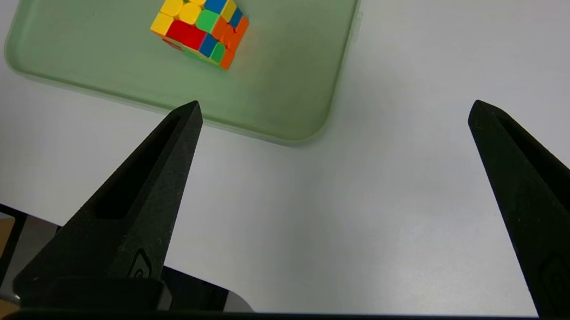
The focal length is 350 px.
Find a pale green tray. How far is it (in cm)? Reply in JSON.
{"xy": [82, 44], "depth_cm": 38.7}
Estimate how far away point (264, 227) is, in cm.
32.1
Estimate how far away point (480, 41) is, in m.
0.310
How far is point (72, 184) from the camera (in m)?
0.365
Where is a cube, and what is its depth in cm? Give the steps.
Location: (200, 21)
Edge pixels: (162, 4), (240, 39)
Size in pixels = sqrt((240 - 162)^2 + (39 - 4)^2) = 85 px
True size: about 7.4 cm
Depth = focal length * true size / size in pixels = 350 * 7.4 / 85 = 30.5 cm
